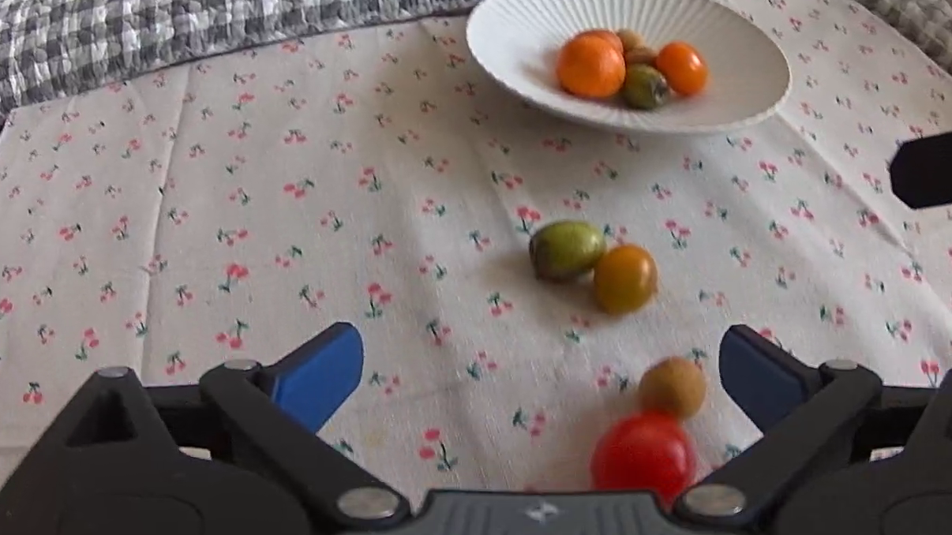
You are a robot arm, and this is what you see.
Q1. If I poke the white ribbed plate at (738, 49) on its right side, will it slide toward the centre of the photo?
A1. yes

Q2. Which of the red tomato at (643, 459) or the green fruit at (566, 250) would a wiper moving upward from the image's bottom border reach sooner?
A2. the red tomato

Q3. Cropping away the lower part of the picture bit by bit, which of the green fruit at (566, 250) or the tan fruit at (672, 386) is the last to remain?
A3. the green fruit

